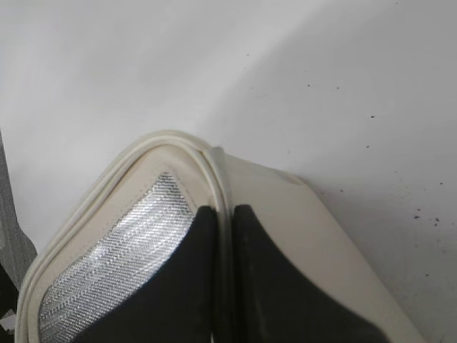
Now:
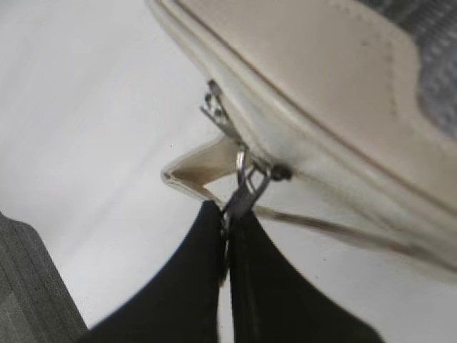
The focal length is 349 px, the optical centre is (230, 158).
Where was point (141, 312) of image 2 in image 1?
on the gripper
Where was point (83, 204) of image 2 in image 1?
out of view
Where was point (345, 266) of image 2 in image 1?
out of view
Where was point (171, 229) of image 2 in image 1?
out of view
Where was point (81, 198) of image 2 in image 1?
out of view
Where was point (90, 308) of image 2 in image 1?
out of view
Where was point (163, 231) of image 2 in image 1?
out of view
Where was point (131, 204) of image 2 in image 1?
out of view
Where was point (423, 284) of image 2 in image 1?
out of view
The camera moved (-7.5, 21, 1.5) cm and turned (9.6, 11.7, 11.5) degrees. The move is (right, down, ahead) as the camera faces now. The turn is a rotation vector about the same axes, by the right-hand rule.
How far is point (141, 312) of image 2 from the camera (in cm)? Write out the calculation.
Same point in image 1: it moves with the camera, so can't triangulate
Depth by eye ≈ 6.3 cm
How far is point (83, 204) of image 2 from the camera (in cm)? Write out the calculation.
Same point in image 1: out of view, so can't triangulate
Depth by eye ≈ 19.9 cm
